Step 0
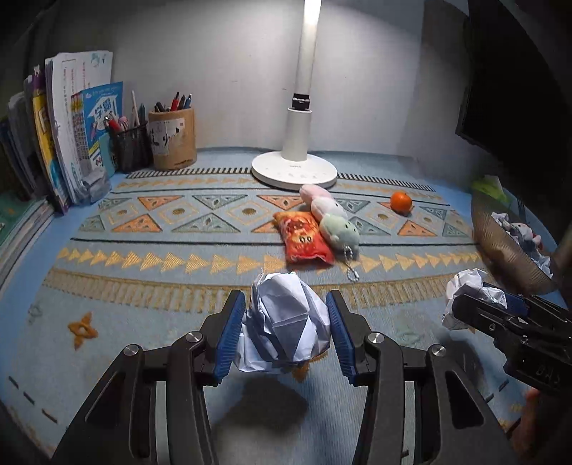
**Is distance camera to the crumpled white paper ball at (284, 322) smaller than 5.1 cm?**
No.

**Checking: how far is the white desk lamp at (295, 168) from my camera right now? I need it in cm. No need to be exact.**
The estimated depth of the white desk lamp at (295, 168) from the camera is 38 cm.

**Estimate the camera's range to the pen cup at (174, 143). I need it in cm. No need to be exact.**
In this image, the depth of the pen cup at (174, 143) is roughly 35 cm.

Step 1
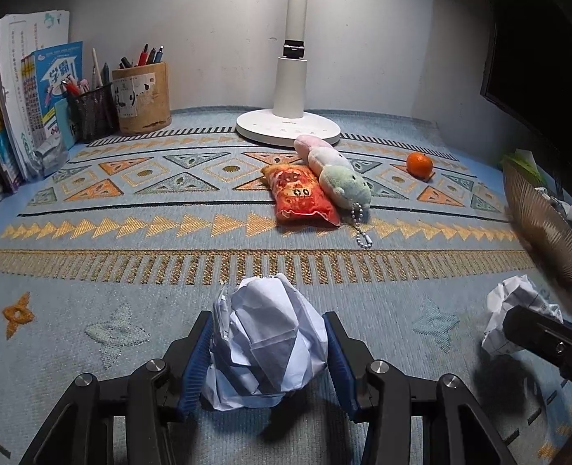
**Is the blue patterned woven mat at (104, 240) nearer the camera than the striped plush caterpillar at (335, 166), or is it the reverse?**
Between the blue patterned woven mat at (104, 240) and the striped plush caterpillar at (335, 166), the one closer to the camera is the blue patterned woven mat.

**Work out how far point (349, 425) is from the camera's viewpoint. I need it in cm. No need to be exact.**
The camera is separated from point (349, 425) by 9 cm.

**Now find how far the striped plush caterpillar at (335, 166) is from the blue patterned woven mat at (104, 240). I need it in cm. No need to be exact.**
The distance of the blue patterned woven mat at (104, 240) from the striped plush caterpillar at (335, 166) is about 20 cm.

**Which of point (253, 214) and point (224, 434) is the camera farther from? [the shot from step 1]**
Depth comparison of point (253, 214) and point (224, 434): the farther is point (253, 214).

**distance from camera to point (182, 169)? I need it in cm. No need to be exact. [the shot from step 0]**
The camera is separated from point (182, 169) by 39 cm.

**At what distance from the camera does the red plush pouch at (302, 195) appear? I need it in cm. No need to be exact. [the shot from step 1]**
The z-distance from the camera to the red plush pouch at (302, 195) is 20 cm.

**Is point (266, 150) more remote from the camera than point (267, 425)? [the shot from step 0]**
Yes.

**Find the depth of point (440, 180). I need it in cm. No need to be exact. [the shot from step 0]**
The distance between the lens and point (440, 180) is 52 cm.

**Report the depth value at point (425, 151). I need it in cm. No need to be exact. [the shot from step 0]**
Judging by eye, point (425, 151) is 47 cm from the camera.

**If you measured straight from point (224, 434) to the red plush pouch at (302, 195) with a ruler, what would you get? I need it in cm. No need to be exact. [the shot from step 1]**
The direct distance between point (224, 434) and the red plush pouch at (302, 195) works out to 17 cm.

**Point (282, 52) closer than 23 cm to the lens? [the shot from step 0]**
No.

